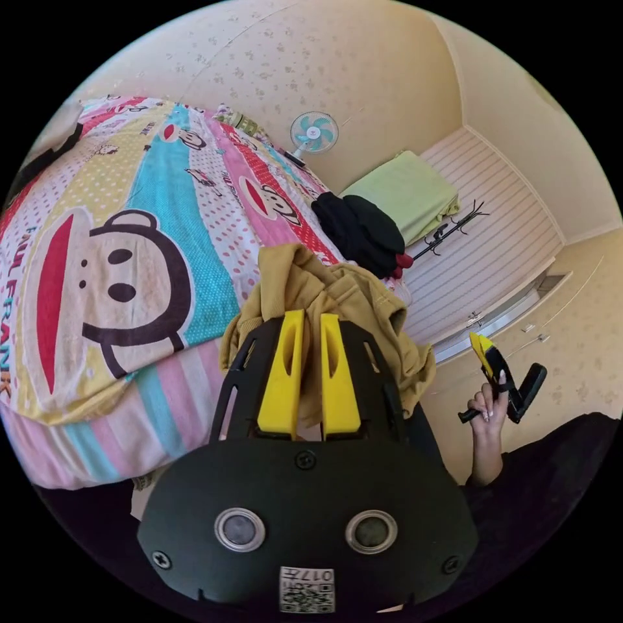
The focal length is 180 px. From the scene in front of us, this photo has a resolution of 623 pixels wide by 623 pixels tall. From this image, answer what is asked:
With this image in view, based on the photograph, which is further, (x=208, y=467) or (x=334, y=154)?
(x=334, y=154)

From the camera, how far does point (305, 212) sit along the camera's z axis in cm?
58.3

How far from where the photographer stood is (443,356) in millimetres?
1749

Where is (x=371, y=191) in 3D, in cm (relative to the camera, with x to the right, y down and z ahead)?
(72.2, -162.0, 193.9)

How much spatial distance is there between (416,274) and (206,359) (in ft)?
8.737

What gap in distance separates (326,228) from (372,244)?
6.86 inches

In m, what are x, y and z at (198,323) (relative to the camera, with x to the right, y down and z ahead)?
(-0.104, 0.004, 0.145)

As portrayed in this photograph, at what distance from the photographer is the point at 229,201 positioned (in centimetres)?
30.7

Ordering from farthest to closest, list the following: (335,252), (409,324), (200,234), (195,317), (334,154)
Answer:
(409,324)
(334,154)
(335,252)
(200,234)
(195,317)

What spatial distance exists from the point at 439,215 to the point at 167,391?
269.7 cm

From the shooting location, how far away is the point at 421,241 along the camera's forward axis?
2.035 meters

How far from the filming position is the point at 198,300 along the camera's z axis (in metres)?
0.155

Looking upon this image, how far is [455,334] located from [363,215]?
1.761 metres

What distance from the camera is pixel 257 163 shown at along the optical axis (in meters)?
0.562

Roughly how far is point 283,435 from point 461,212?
9.543ft

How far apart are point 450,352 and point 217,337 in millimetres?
2244

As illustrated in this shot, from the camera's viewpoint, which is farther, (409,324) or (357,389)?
(409,324)

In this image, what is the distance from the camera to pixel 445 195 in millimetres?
1560

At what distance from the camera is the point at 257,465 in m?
0.044

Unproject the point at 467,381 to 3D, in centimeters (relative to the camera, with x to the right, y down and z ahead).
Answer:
(116.8, 47.8, 106.3)

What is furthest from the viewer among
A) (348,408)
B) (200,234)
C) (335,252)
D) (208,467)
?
(335,252)

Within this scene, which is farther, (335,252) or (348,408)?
(335,252)

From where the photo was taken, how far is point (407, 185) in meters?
1.728
